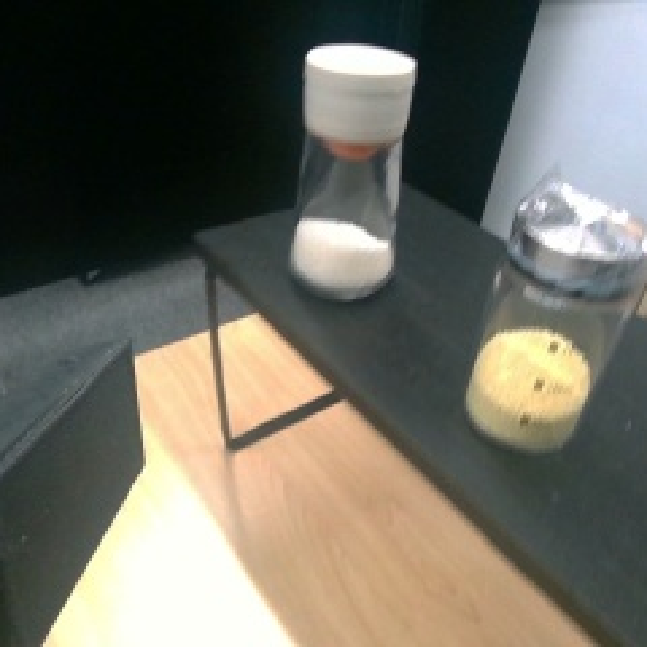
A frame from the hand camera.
comparing the plastic-wrapped lid at x=580, y=243 and the white-lidded jar at x=359, y=74, the one that's actually smaller is the plastic-wrapped lid.
To reach the white-lidded jar at x=359, y=74, the plastic-wrapped lid at x=580, y=243 would have to move horizontally in the image, toward the left.
In this shot, the vertical image direction of the white-lidded jar at x=359, y=74 with respect to the plastic-wrapped lid at x=580, y=243 is up.
